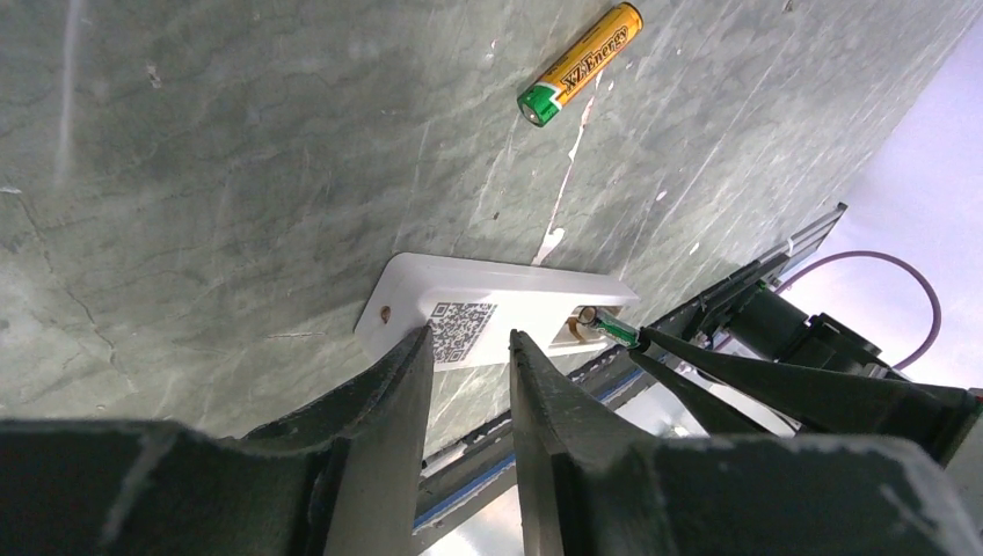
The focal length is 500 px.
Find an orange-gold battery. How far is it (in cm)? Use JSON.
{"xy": [580, 64], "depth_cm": 14.0}
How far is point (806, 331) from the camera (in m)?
0.474
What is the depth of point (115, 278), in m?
0.101
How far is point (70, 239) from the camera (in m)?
0.091
